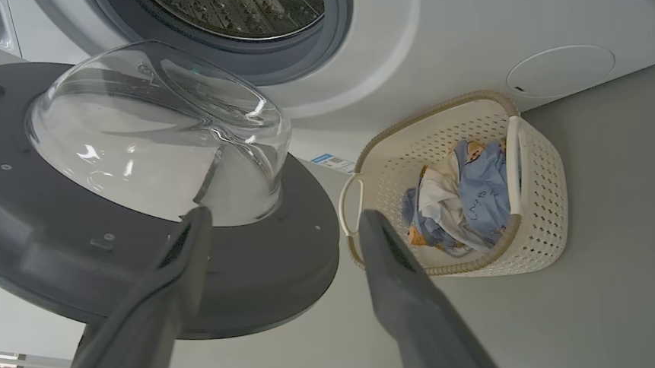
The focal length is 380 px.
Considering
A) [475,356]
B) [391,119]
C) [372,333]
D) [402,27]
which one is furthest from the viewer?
[372,333]

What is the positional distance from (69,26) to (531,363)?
0.730 meters

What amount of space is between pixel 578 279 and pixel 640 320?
67 mm

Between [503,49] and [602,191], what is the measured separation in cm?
20.3

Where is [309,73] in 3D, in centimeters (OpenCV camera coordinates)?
(-2.5, -15.8, 53.3)

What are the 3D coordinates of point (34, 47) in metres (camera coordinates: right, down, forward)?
(-0.459, -0.214, 0.520)

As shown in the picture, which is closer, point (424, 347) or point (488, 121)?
point (424, 347)

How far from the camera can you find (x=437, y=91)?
51.8 cm

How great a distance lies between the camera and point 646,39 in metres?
0.390

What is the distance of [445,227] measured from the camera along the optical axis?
0.534 m

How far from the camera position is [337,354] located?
763 mm

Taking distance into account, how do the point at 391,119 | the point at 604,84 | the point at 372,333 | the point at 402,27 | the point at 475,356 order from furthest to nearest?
1. the point at 372,333
2. the point at 391,119
3. the point at 604,84
4. the point at 402,27
5. the point at 475,356

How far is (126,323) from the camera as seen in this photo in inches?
2.49

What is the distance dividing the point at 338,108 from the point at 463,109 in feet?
0.572

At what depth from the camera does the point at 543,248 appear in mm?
441

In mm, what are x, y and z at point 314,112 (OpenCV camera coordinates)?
(-21, -115, 614)

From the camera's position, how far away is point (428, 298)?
78 millimetres

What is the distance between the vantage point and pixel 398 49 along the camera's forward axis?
45.7 cm

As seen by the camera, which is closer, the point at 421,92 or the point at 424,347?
the point at 424,347

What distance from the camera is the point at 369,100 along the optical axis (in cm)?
55.5

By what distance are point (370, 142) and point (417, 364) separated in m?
0.586

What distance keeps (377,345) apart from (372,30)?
52.0cm

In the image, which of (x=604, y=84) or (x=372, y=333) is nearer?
(x=604, y=84)
